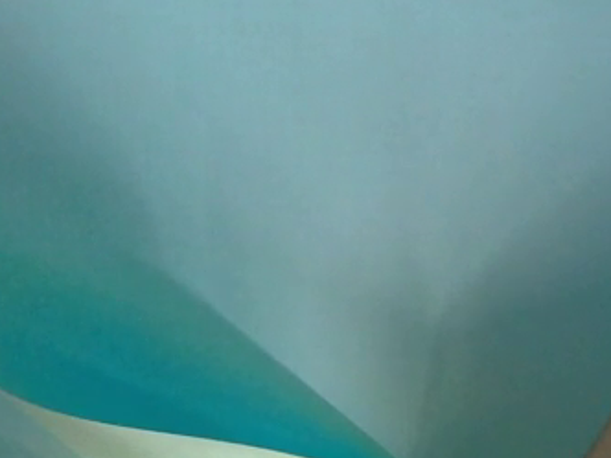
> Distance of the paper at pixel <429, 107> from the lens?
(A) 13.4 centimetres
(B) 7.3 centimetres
B
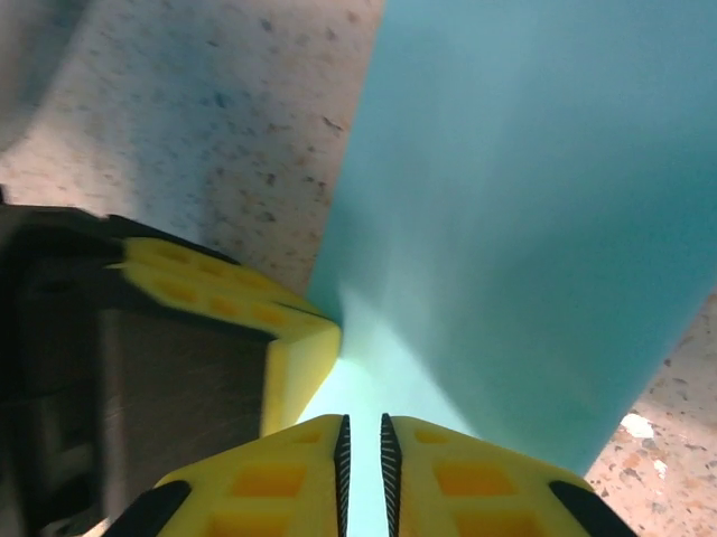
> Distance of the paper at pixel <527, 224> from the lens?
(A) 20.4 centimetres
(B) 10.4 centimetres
B
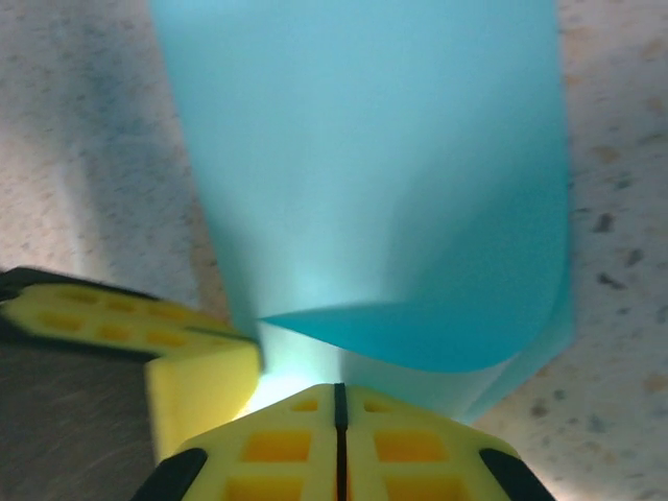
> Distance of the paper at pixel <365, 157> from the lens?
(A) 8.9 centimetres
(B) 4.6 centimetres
A
